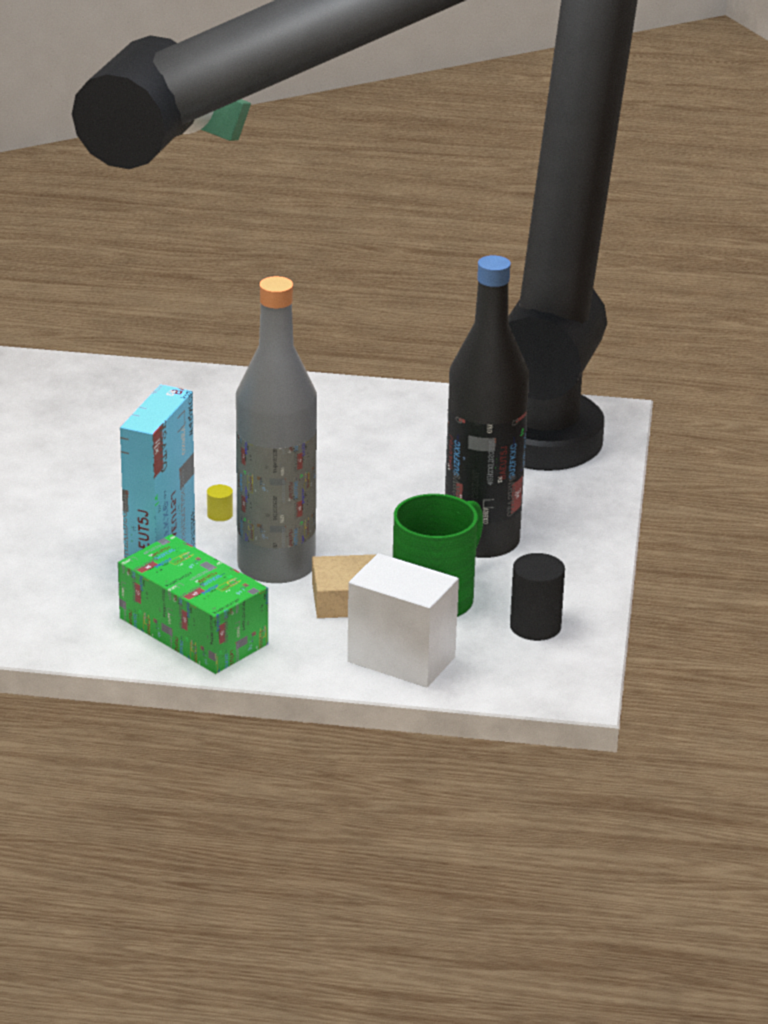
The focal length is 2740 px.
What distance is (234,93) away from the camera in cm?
254.7

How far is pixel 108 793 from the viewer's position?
3.795 meters

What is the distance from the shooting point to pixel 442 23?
234.38 inches

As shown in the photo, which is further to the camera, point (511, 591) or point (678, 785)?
point (678, 785)

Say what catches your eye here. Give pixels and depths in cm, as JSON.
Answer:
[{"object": "box", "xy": [193, 603], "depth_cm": 247.1}]

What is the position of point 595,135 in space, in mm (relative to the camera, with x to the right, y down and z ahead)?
(203, -361, 2629)

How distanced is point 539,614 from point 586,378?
233.6 centimetres

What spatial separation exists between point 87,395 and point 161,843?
38.21 inches

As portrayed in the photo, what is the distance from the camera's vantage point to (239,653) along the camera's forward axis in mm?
2502

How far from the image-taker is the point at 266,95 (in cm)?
582.8

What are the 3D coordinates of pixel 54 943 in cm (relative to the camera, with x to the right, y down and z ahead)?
(-42.4, 55.6, 352.6)

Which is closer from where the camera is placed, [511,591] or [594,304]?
[511,591]

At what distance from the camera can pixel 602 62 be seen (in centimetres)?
258.7

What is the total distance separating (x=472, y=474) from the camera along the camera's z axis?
103.01 inches

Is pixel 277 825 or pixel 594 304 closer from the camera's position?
pixel 594 304

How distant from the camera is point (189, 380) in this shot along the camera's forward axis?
295.3 centimetres

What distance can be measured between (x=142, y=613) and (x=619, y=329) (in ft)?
8.460

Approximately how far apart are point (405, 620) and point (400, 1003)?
1120 mm
